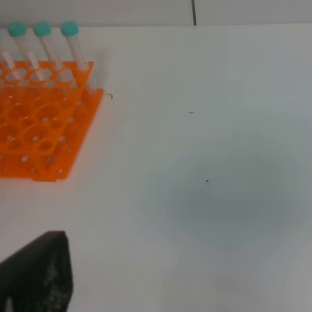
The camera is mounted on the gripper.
Horizontally, the rack near (39, 123) is offset from the gripper to the left.
The forward distance from the fingertips along the tool axis to the rack near (39, 123) is 360 millimeters.
